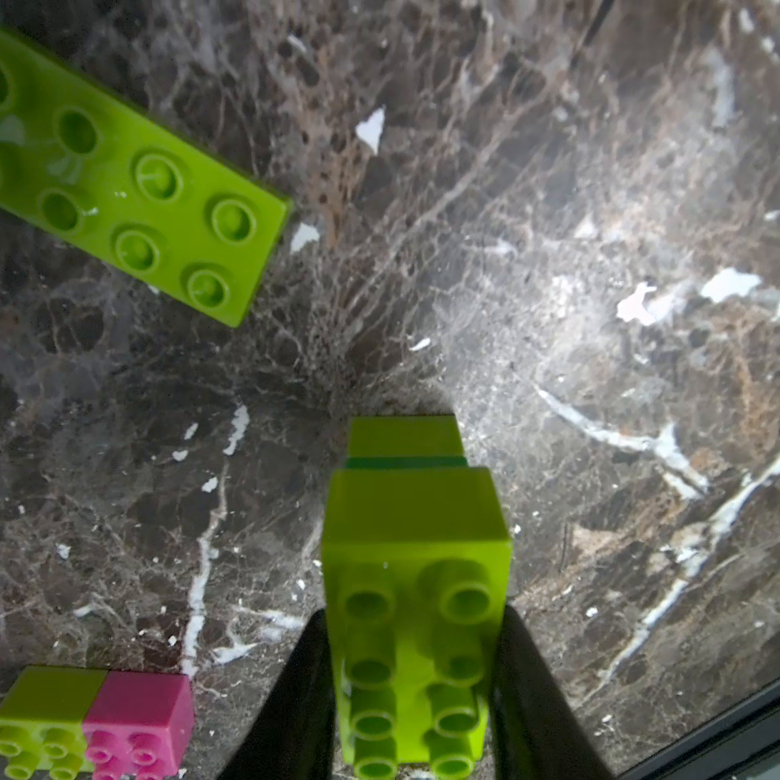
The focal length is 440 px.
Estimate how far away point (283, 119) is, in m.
0.098
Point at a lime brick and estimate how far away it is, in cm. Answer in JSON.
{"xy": [416, 554], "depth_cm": 7.2}
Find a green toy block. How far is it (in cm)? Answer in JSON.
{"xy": [56, 153], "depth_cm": 9.0}
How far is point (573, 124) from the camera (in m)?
0.100
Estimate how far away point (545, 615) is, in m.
0.171
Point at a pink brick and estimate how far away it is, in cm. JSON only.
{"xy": [138, 721], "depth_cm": 16.4}
